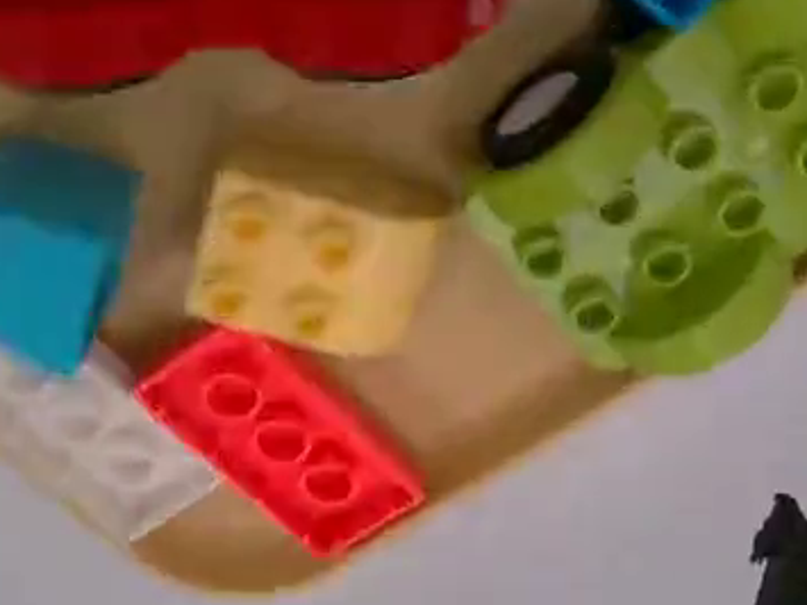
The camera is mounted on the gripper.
- Which horizontal direction in the frame should the gripper slide to get away from the tray at (483, 378)?
- left
- Could you check if the pale yellow brick at (310, 262) is to the left or right of the tray at (483, 378) in this image?
- left
- left or right: which way does the tray at (483, 378) go to reach the adjacent red brick at (278, 440)?
- left
- To be placed on the pale yellow brick at (310, 262), does the adjacent red brick at (278, 440) have to go down or up in the frame?
- up
- Would advancing the gripper 20 centimetres along its pointing direction carry the fingertips beyond the point level with the tray at (483, 378)? Yes or no?
- yes
